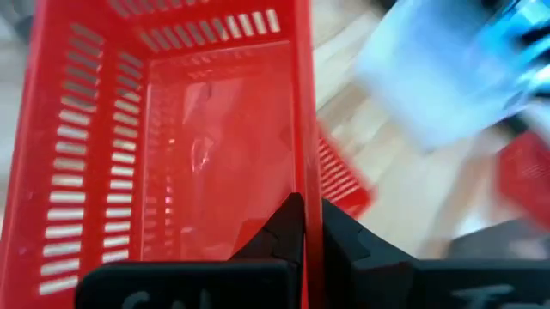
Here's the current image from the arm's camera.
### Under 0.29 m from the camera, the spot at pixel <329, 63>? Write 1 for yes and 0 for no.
0

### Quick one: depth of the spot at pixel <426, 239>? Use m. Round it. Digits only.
0.36

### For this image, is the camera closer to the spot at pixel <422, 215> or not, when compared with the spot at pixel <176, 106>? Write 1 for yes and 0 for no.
0

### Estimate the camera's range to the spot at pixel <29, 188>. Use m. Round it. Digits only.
0.12

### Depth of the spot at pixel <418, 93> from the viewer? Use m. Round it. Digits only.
0.37

